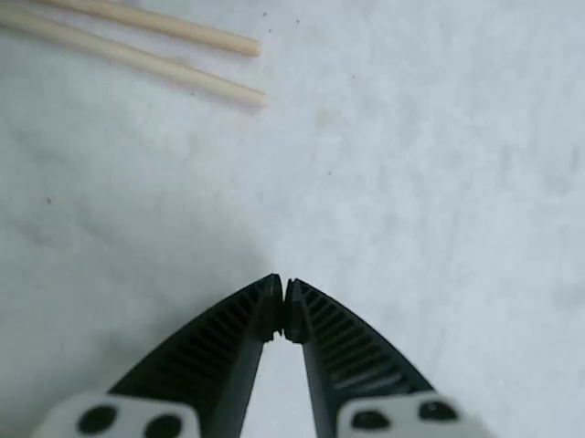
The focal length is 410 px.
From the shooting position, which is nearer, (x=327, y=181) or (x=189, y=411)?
(x=189, y=411)

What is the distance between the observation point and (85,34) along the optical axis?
0.15 m

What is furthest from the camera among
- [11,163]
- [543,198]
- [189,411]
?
[543,198]

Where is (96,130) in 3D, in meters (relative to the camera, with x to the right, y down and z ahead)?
(-0.075, -0.032, 0.150)

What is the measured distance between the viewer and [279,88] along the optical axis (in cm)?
16.9

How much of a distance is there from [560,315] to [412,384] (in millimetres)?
147

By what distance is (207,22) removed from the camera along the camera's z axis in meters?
0.16

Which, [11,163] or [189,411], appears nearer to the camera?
[189,411]

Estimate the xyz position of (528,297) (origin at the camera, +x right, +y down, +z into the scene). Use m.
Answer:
(0.104, 0.036, 0.191)

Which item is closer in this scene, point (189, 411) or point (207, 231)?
point (189, 411)

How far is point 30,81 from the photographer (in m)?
0.15

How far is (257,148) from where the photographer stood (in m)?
0.17

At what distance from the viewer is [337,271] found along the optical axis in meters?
0.17

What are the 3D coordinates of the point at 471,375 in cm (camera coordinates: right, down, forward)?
(7.3, 6.8, 17.9)

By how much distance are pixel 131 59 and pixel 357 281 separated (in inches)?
4.81

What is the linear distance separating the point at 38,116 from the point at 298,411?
144 millimetres

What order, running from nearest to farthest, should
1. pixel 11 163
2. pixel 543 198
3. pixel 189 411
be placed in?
pixel 189 411, pixel 11 163, pixel 543 198

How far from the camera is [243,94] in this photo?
0.537ft

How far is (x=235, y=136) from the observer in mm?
163

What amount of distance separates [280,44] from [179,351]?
0.13 m

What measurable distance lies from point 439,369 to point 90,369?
0.444 feet

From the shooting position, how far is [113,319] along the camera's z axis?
0.480 ft
